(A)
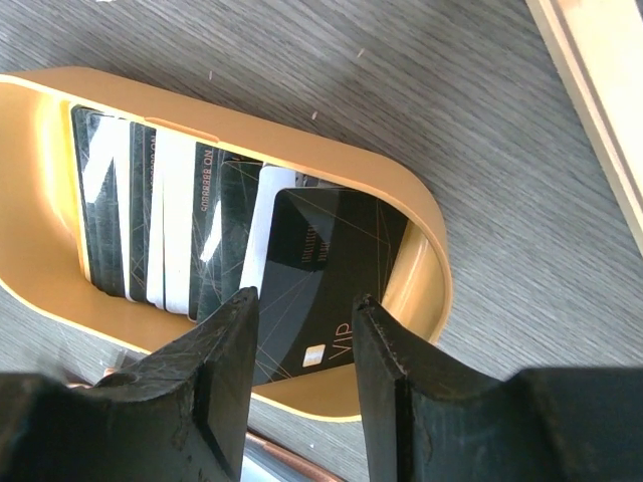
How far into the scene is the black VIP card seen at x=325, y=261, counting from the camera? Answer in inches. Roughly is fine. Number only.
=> 6
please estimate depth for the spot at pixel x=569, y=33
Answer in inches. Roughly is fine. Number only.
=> 4
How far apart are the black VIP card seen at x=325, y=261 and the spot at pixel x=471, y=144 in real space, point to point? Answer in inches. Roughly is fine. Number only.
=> 3
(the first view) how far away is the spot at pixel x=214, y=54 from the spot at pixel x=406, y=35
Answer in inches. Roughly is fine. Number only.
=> 3
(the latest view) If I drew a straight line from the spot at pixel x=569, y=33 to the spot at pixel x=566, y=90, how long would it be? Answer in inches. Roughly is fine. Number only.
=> 2
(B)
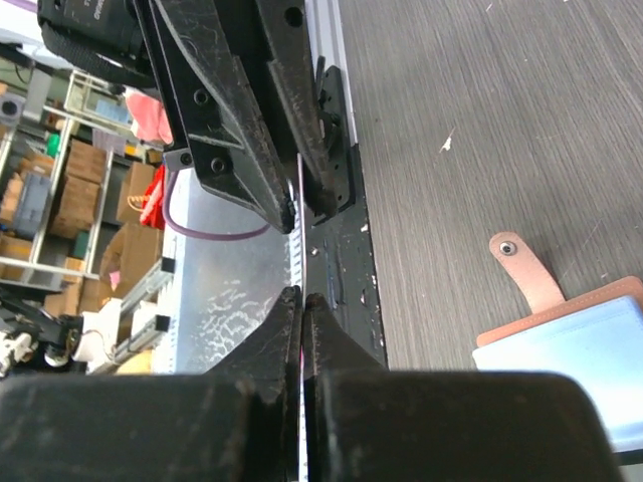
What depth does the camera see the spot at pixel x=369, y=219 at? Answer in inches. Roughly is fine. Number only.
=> 17
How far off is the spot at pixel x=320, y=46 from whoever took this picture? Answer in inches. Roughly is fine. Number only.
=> 23
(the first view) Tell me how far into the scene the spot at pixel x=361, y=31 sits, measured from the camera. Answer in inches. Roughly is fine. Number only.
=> 6
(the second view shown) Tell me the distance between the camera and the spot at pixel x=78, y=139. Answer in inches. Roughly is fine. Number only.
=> 166
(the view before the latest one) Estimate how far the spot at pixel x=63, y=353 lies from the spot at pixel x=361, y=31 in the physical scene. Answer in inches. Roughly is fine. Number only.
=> 10
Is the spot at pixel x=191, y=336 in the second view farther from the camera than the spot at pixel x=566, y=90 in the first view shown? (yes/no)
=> yes
